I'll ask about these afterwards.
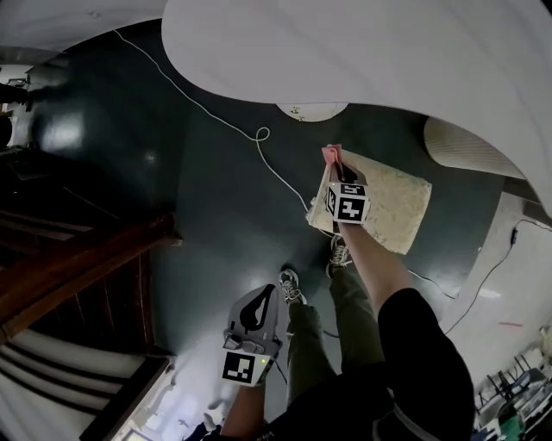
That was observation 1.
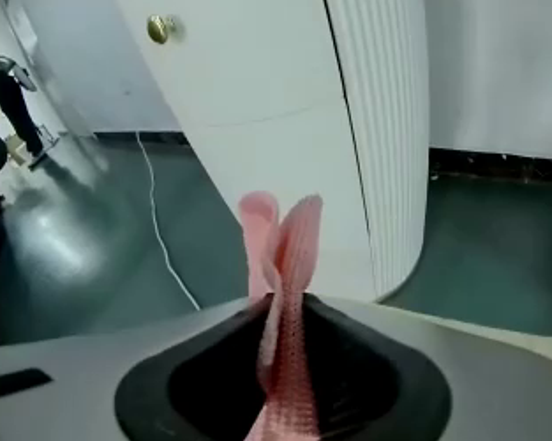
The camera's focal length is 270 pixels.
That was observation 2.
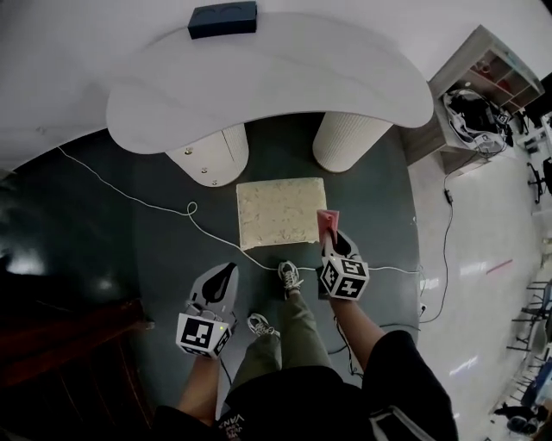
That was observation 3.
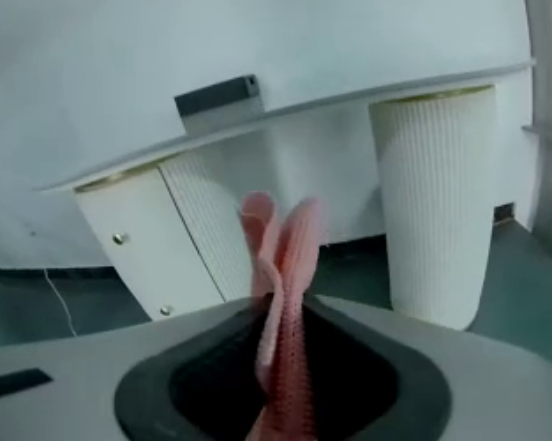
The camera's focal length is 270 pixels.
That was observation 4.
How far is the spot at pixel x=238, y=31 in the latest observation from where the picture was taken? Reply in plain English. It's 74.0 centimetres away.
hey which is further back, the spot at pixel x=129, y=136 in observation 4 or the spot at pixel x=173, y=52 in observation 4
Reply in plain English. That's the spot at pixel x=129, y=136 in observation 4.
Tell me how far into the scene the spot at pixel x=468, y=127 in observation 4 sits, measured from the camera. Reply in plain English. 39.5 centimetres from the camera.
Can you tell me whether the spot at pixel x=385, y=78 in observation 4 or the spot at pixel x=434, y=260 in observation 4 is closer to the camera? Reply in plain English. Closer: the spot at pixel x=434, y=260 in observation 4
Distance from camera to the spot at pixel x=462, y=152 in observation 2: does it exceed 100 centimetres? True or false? false
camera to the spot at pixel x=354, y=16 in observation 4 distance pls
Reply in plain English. Close to 67.1 centimetres.
